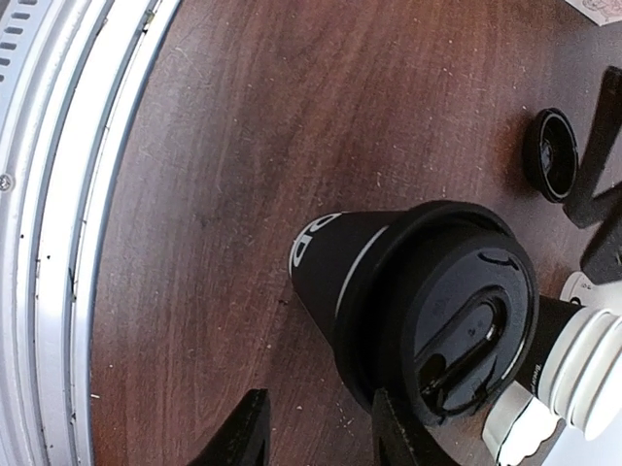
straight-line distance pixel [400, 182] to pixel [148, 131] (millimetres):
165
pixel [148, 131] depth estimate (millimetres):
168
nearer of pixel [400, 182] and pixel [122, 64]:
pixel [122, 64]
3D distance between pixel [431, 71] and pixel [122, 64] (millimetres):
210
